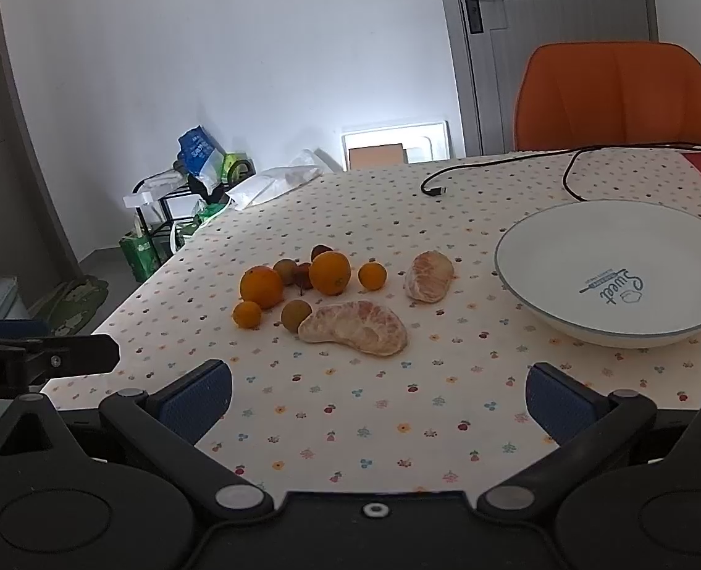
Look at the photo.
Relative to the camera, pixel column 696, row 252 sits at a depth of 30.4 cm.
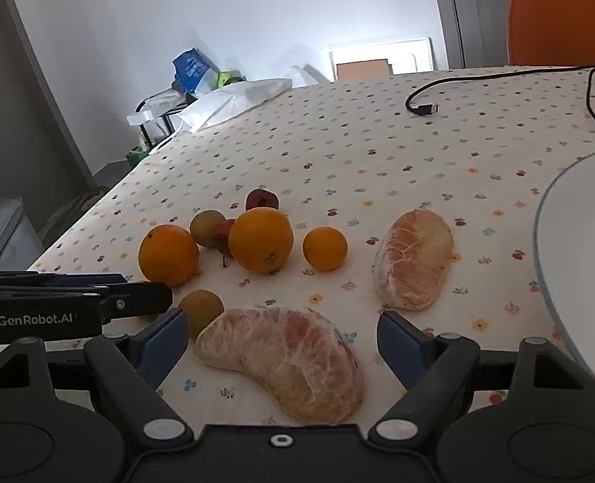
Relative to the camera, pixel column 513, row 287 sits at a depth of 17.8 cm.
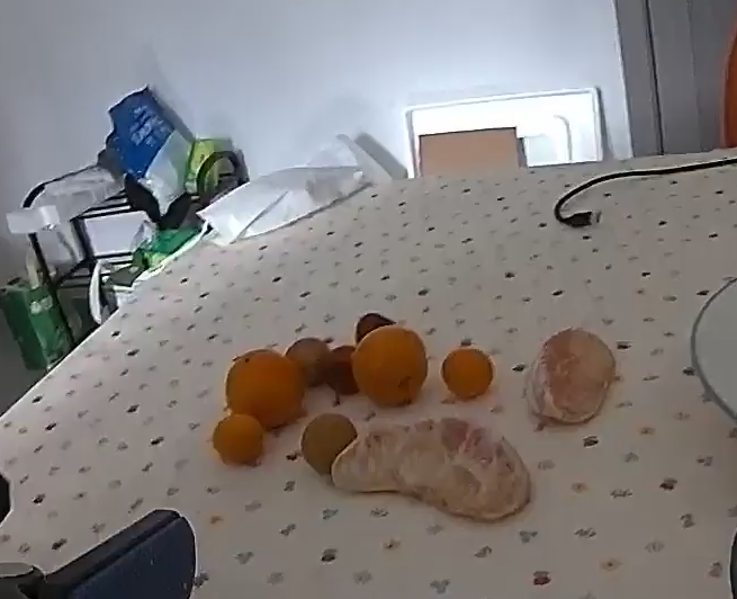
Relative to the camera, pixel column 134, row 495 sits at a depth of 39.7 cm.
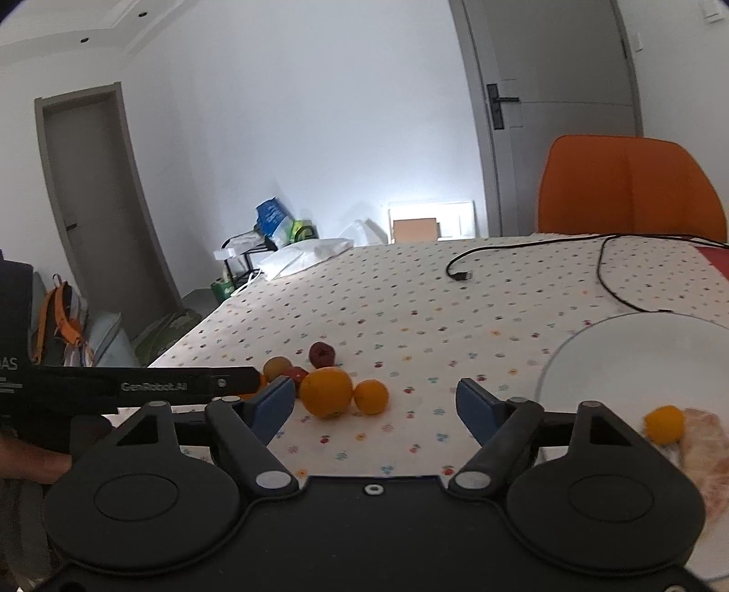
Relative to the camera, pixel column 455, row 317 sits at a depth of 33.1 cm.
